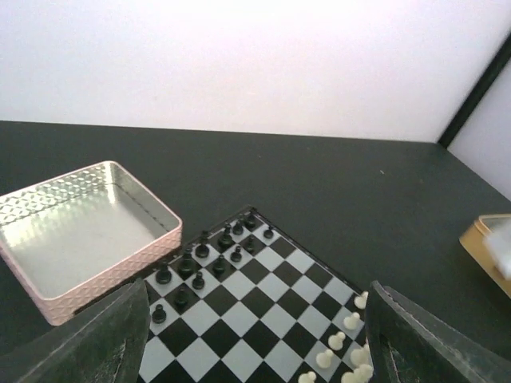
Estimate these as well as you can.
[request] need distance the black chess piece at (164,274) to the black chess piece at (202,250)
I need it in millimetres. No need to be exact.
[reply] 60
